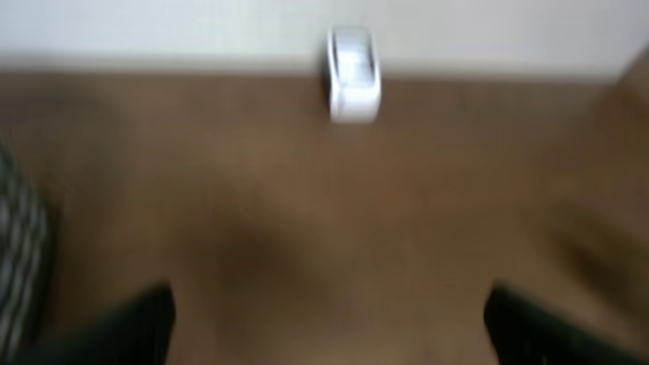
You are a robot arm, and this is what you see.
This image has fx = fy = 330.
Query: What is the depth value of point (286, 191)?
a. 10.8 inches
b. 6.3 inches
c. 18.3 inches
d. 31.2 inches
Result: c
Query: At what distance from the camera does point (310, 292) appear?
a. 48.2 inches
b. 8.6 inches
c. 15.3 inches
d. 27.1 inches
Result: c
Query: At what distance from the camera does point (87, 268) appear?
a. 5.0 inches
b. 2.9 inches
c. 14.0 inches
d. 8.3 inches
Result: c
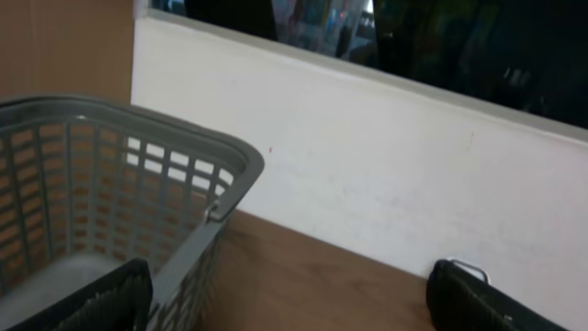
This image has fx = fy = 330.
Query: What is the depth value of point (162, 213)?
a. 18.0 inches
b. 11.3 inches
Result: a
Query: At what distance from the camera does point (581, 181) appear?
a. 11.6 inches
b. 87.3 inches
c. 44.6 inches
d. 22.8 inches
Result: d
Query: At what distance from the camera does point (103, 226) appear?
a. 13.0 inches
b. 19.1 inches
Result: b
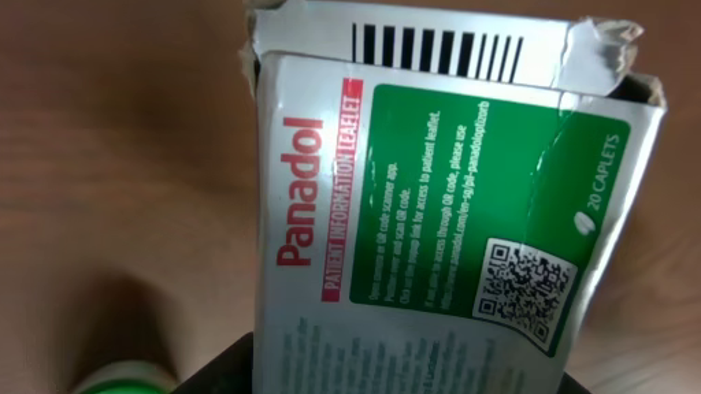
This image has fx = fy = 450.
Query: What is the depth value of point (453, 277)?
a. 2.6 inches
b. 17.1 inches
c. 4.9 inches
d. 9.1 inches
Result: a
Query: At what distance from the camera does point (237, 123) appear?
a. 6.0 inches
b. 13.3 inches
c. 8.9 inches
Result: b
Query: At what distance from the camera does point (103, 374) appear?
a. 10.5 inches
b. 22.4 inches
Result: a
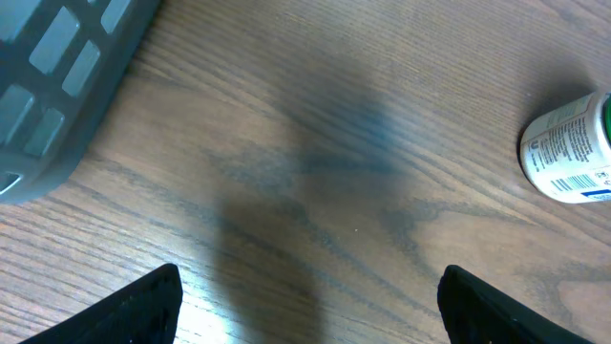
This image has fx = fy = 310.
Query: What is the depth value of point (343, 24)?
a. 8.8 inches
b. 4.4 inches
Result: a
Query: At what distance from the camera does point (371, 187) appear?
a. 5.1 inches
b. 8.0 inches
Result: b
Query: At what distance from the camera does point (135, 325) appear?
a. 1.6 inches
b. 3.0 inches
Result: b
